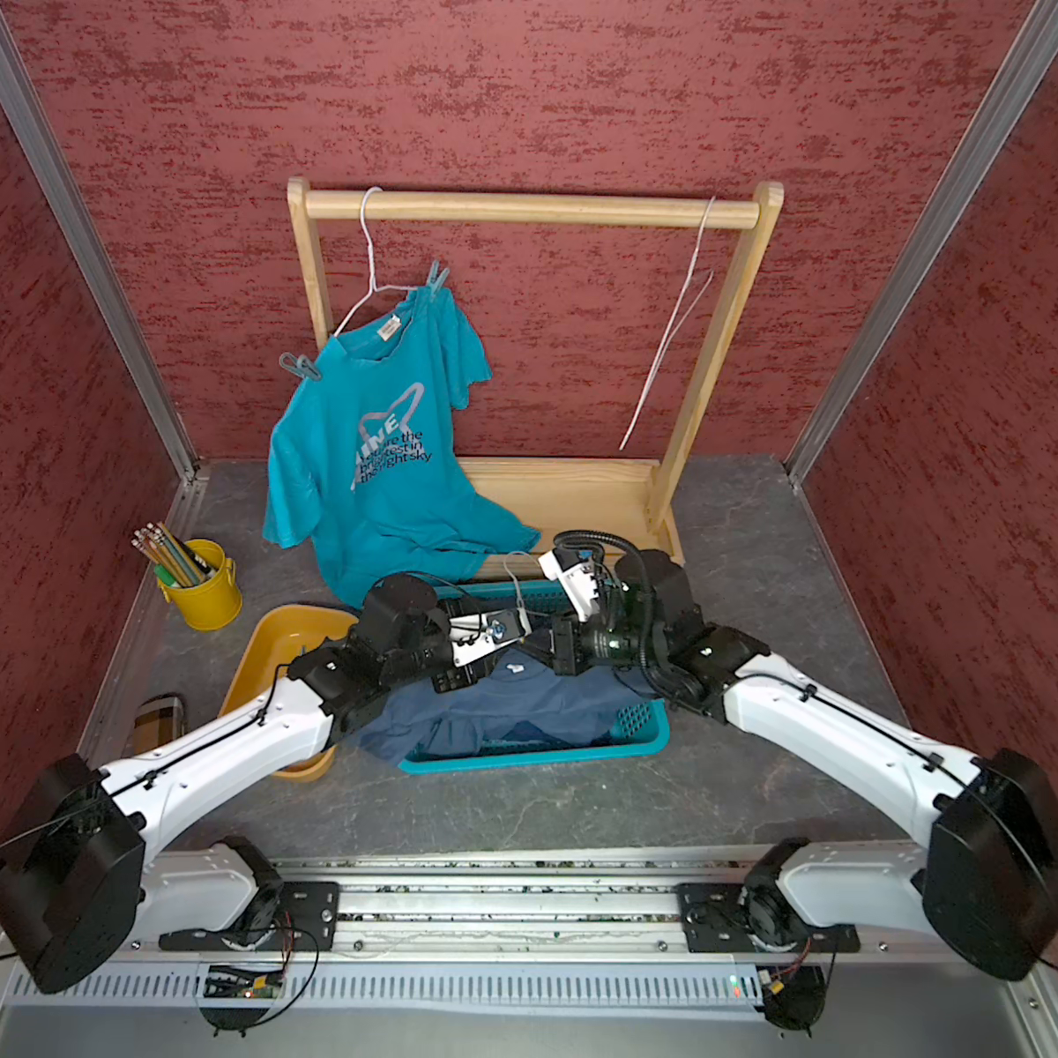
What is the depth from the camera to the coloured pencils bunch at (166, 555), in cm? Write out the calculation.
Opposite edges: (136, 528), (197, 582)
Physical span: about 11.6 cm
Span in pixels = sqrt((197 - 136)^2 + (582 - 528)^2) = 81 px
Focal length: about 640 px
Distance from the camera = focal length * physical span / span in pixels = 640 * 11.6 / 81 = 91.7 cm
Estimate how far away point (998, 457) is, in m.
0.81
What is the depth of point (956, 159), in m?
0.84
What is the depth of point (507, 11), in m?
0.71
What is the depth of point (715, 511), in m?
1.17
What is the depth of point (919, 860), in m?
0.51
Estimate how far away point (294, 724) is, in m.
0.54
